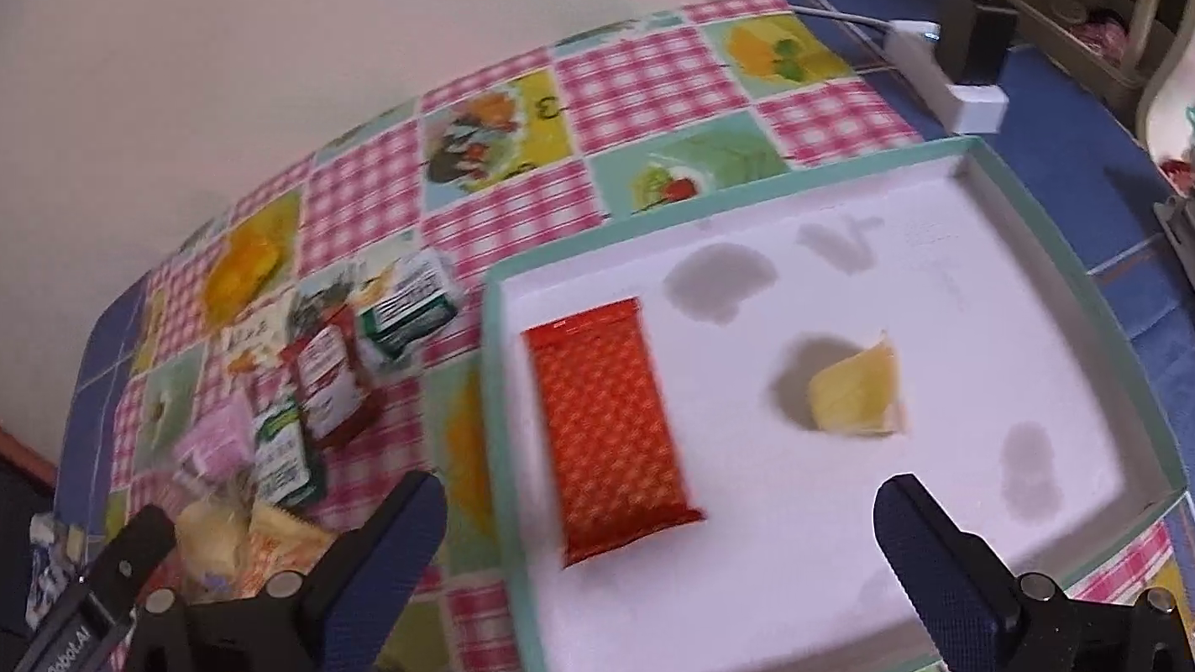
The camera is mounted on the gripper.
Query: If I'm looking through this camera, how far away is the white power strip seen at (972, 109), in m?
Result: 0.282 m.
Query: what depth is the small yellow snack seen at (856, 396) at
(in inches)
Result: Looks like 7.3 in.
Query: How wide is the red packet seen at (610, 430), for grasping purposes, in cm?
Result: It measures about 5.5 cm.
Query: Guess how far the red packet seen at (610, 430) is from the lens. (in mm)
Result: It's about 222 mm away.
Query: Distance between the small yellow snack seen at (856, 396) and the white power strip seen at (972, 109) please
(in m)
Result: The distance is about 0.243 m.
